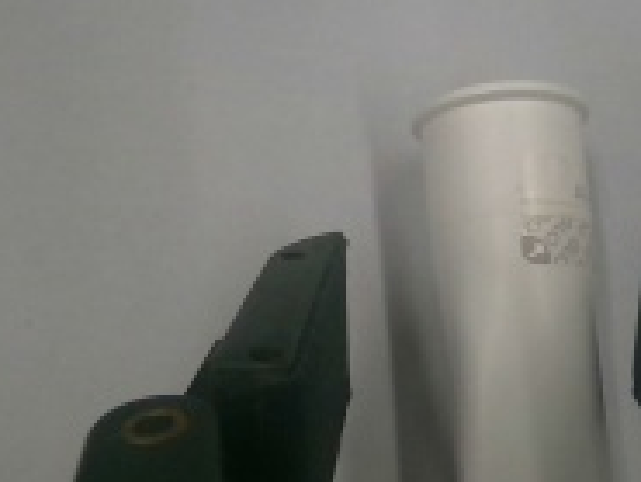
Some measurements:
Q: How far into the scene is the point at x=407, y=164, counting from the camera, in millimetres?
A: Roughly 127 millimetres.
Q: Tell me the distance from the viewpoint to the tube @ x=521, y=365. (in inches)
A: It's about 3.8 inches away.
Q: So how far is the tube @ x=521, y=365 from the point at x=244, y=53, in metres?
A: approx 0.073 metres
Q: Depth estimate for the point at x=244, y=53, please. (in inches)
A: 5.3 inches, roughly.
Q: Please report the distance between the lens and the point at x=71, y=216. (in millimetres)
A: It's roughly 129 millimetres from the lens.
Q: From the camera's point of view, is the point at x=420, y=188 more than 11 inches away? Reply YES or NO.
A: NO.
